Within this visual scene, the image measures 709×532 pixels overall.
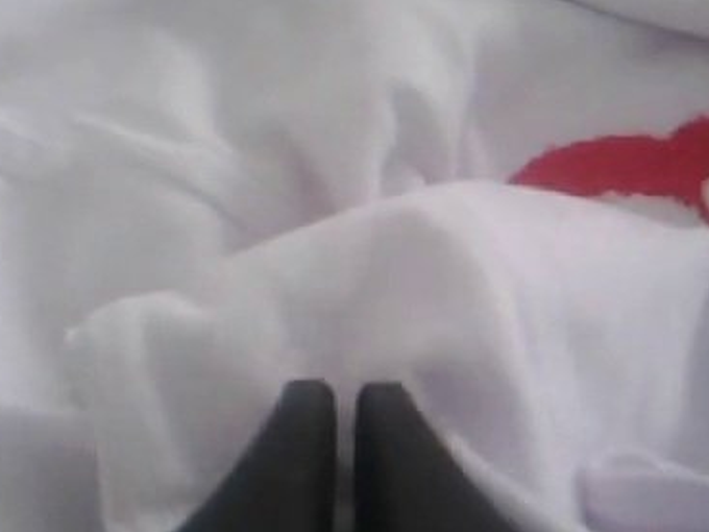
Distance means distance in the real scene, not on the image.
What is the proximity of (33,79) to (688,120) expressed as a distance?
130mm

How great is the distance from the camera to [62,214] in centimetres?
15.9

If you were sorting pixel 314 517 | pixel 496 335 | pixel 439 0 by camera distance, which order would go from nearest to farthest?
pixel 314 517
pixel 496 335
pixel 439 0

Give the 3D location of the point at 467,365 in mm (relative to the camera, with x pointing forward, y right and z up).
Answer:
(137, 16, -14)

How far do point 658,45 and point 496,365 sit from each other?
0.098 m

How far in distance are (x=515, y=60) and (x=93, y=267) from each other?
3.63 inches

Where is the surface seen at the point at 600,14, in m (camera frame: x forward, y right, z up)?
(0.197, 0.051, 0.053)

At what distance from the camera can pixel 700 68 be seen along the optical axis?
0.659 ft

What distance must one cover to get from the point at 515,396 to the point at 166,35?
9.2cm

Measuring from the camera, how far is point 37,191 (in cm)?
16.0

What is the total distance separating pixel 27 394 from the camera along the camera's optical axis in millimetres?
147

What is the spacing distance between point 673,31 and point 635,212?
4.3 cm

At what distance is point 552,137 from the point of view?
18.9 centimetres

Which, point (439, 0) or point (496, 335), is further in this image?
point (439, 0)

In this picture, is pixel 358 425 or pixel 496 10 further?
pixel 496 10

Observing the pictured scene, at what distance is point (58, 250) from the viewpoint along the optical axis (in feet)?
0.516

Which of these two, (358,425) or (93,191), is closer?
(358,425)

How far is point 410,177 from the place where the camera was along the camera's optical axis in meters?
0.174

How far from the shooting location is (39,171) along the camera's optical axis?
0.527ft

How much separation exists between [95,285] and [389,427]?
2.88 inches

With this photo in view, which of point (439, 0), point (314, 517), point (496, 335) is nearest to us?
point (314, 517)

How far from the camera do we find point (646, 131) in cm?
19.4

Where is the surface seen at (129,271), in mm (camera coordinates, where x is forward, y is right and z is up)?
(156, -37, -1)
